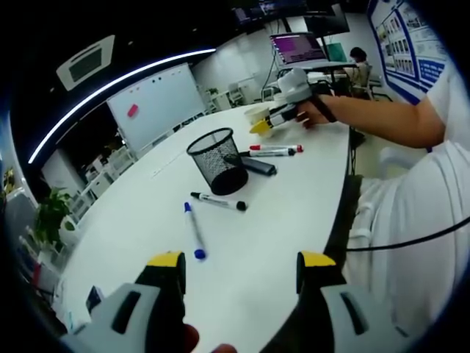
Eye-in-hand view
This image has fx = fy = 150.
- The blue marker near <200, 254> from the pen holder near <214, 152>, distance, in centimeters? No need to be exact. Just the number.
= 15
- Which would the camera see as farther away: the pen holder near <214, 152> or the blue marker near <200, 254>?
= pen holder
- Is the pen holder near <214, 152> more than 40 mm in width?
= yes
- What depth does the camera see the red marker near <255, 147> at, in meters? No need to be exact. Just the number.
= 0.37
